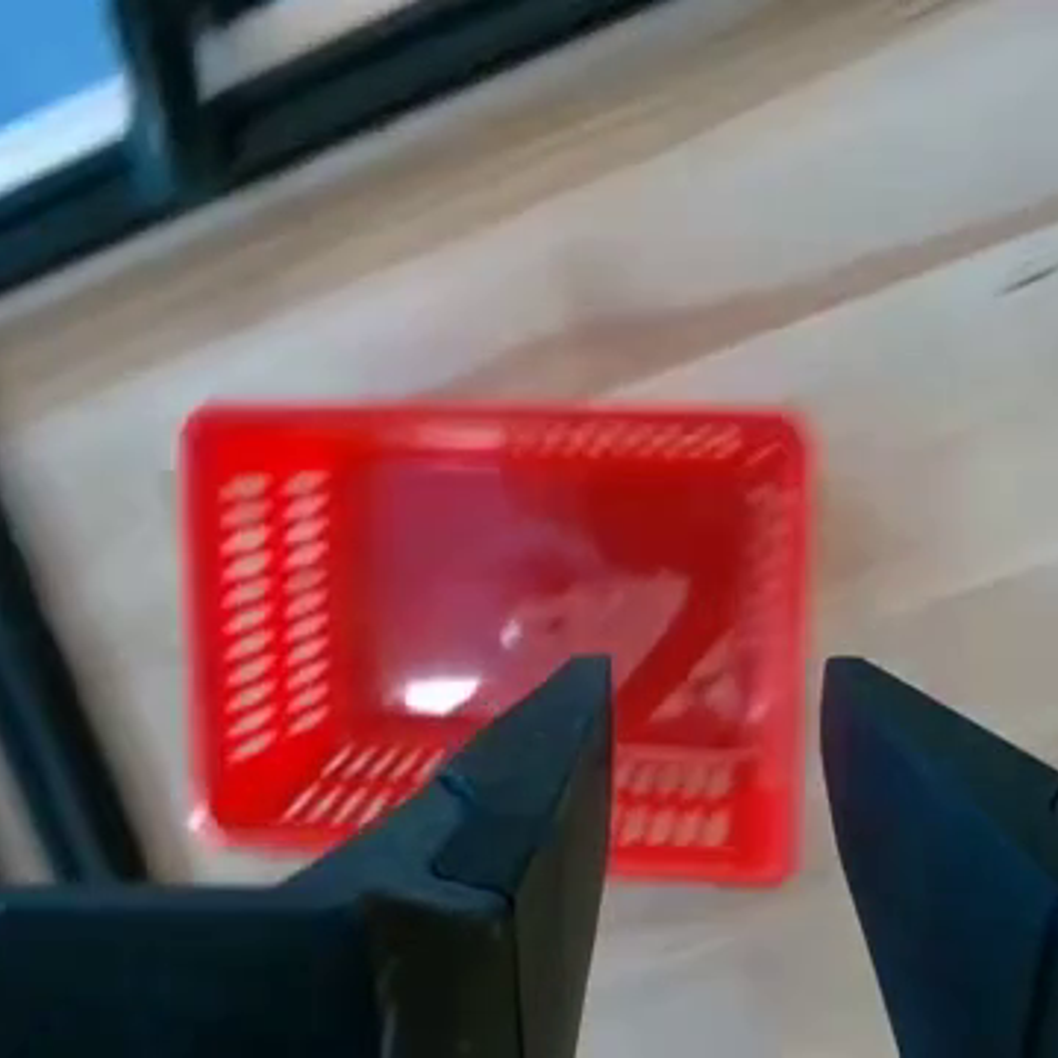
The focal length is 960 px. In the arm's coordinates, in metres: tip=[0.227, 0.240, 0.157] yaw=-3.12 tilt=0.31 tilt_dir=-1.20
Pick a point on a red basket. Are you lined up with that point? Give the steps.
Red basket: at (448, 545)
Where the gripper would land: (749, 571)
Error right in the picture ≈ -0.091 m
Error up in the picture ≈ 0.007 m
Picture right, in the arm's axes = (cos(yaw), sin(yaw)) = (cos(-3.12), sin(-3.12)) = (-1.000, -0.022)
Picture up, in the arm's axes = (-sin(yaw), cos(yaw)) = (0.022, -1.000)
Move = error right · picture right + error up · picture up = -0.091 · (-1.000, -0.022) + 0.007 · (0.022, -1.000) = (0.091, -0.005) m
Target = tip + move = (0.227, 0.240) + (0.091, -0.005) = (0.318, 0.235) m
Distance to move = √(0.091² + (-0.005)²) = 0.091 m
Lined up (within 0.02 m)? 0.091 ≥ 0.02, so no
